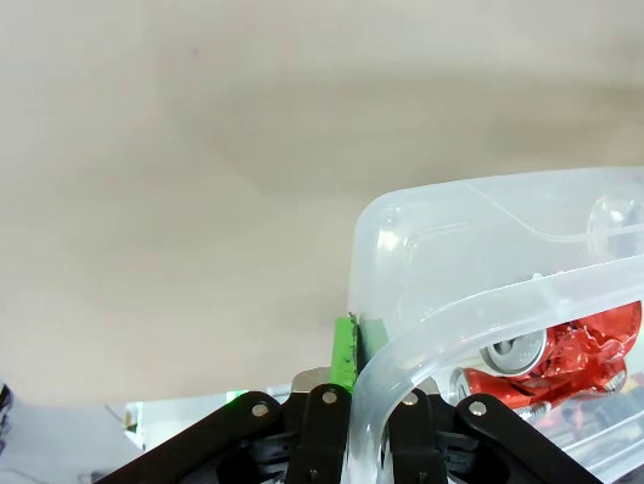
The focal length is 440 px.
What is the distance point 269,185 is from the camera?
12.85 inches

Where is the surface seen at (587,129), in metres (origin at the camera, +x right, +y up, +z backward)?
(0.232, 0.099, -0.330)

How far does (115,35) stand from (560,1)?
32.4 cm

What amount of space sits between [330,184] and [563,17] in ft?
0.751

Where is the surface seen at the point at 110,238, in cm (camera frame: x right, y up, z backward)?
(-17.3, 0.3, -33.2)

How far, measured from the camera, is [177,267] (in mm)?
356

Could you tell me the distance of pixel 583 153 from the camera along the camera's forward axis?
13.51 inches

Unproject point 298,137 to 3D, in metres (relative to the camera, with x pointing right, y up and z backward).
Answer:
(-0.017, 0.075, -0.308)

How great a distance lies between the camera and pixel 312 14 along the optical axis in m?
0.262

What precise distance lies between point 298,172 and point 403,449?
0.250 meters

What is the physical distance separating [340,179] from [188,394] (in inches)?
11.29

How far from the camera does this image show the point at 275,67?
0.917 ft

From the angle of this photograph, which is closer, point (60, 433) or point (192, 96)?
point (192, 96)

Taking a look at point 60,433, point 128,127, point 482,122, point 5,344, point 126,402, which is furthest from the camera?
point 60,433

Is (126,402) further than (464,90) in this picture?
Yes

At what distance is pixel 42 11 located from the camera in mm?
230

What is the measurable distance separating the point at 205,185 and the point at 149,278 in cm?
10.2

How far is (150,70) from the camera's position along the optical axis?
0.880 feet

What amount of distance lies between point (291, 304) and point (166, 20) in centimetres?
25.5

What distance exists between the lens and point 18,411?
1.681 m

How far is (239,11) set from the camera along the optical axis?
256 millimetres

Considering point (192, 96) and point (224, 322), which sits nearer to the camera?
point (192, 96)

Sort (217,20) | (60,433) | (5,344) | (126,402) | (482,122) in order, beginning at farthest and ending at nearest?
(60,433), (126,402), (5,344), (482,122), (217,20)
